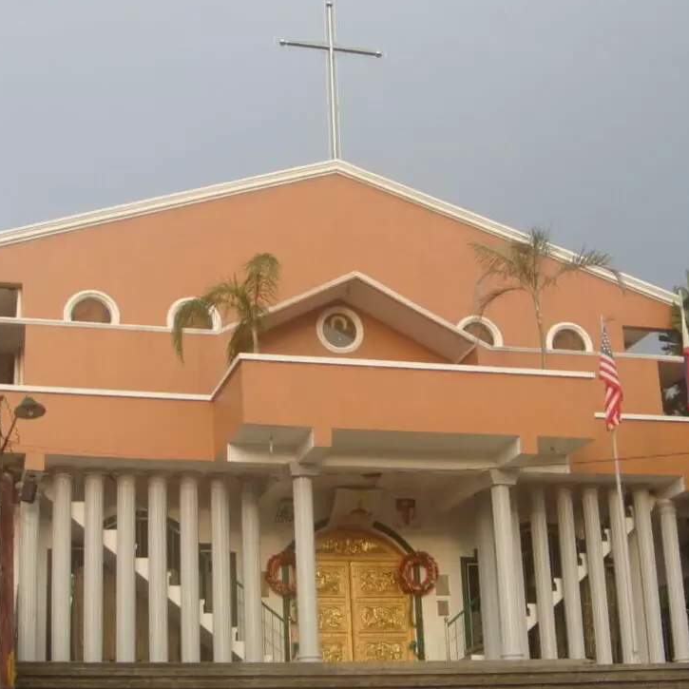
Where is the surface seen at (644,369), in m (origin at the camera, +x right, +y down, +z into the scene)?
(5.67, 0.47, 26.04)

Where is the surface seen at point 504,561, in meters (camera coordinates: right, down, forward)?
(2.54, 3.45, 21.89)

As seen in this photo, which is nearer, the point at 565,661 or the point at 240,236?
the point at 565,661

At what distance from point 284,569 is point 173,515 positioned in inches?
85.2

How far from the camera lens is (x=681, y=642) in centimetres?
2387

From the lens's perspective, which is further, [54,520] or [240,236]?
[240,236]

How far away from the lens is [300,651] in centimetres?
2071

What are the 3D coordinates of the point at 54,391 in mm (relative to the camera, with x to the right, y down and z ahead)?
(-4557, 732, 21628)

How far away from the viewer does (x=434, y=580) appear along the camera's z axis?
24492 millimetres

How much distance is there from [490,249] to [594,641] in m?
7.36

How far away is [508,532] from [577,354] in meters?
4.98

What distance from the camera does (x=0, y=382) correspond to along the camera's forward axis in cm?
2573

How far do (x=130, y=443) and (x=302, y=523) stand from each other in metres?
3.03

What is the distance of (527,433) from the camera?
71.7 ft

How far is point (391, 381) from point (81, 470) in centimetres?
519

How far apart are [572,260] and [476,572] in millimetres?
6314

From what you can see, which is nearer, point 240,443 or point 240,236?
point 240,443

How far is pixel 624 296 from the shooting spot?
1070 inches

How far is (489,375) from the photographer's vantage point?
22.0 meters

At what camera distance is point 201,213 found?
25.3 metres

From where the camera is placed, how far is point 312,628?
20.8 metres
